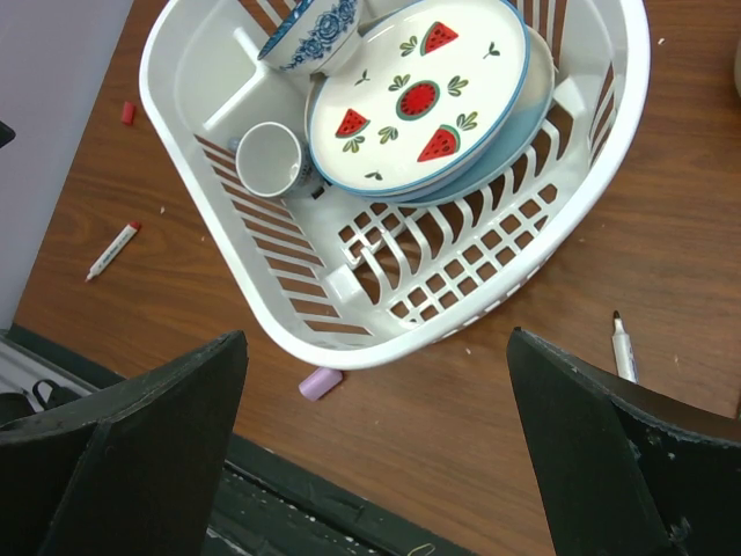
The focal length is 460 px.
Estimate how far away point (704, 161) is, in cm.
37.3
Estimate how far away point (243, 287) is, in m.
0.32
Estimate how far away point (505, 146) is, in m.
0.37
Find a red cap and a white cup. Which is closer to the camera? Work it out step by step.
Red cap: at (127, 112), depth ≈ 65.1 cm
White cup: at (268, 159), depth ≈ 43.6 cm
Compare the depths: 43.6 < 65.1
Answer: white cup
